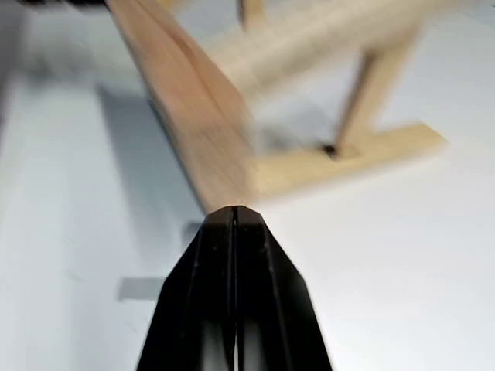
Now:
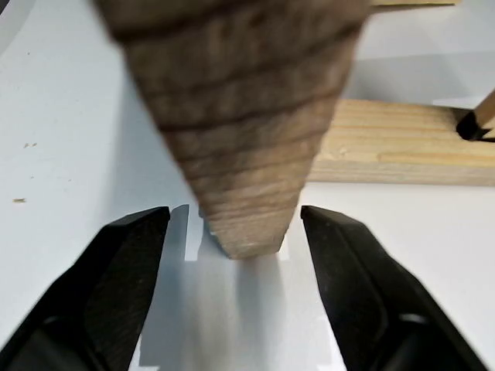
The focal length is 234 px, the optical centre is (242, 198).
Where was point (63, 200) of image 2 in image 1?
[104, 264]
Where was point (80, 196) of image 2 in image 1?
[116, 257]
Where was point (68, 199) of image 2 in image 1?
[108, 262]
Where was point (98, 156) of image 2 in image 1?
[117, 227]
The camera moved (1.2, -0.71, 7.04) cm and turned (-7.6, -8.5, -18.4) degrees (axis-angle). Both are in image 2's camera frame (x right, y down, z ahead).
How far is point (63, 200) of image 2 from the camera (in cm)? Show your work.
Match in image 1: (104, 264)
Lens distortion: small
Corrected for the turn = (104, 264) rotated by (7.6, 8.5, 18.4) degrees = (141, 191)
Parallax in x = 141 − 63 = 78 px
Pixels from centre = 141 − 242 = -101 px
Depth = (focal length × move right − pixels from centre × move ahead) / parallax = (234 × 1.2 − (-101) × 7.04) / 78 = (280.8 − (-711.04)) / 78 = 991.84 / 78 = 12.7 cm
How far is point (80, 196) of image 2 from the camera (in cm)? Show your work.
Match in image 1: (116, 257)
Lens distortion: small
Corrected for the turn = (116, 257) rotated by (7.6, 8.5, 18.4) degrees = (152, 189)
Parallax in x = 152 − 80 = 72 px
Pixels from centre = 152 − 242 = -90 px
Depth = (focal length × move right − pixels from centre × move ahead) / parallax = (234 × 1.2 − (-90) × 7.04) / 72 = (280.8 − (-633.6)) / 72 = 914.4 / 72 = 12.7 cm
